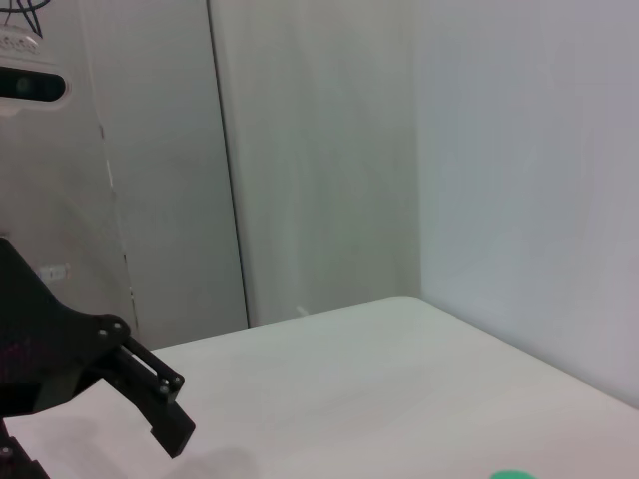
Can you tell me which is farther away, the table at pixel (399, 379) or pixel (590, 461)?
Answer: table at pixel (399, 379)
Which has the lower depth value, pixel (221, 463) or pixel (181, 141)?
Answer: pixel (221, 463)
Is pixel (395, 307) located more distant from the camera compared to pixel (131, 459)? True or false?
Answer: True
What's the additional depth of pixel (73, 205) compared with pixel (560, 404) (meters)? Leave out the unit.
Answer: 1.500
Give an estimate of the distance between the table at pixel (399, 379) and pixel (221, 463). I need it in meters. Leave out the unit.
Answer: 0.194
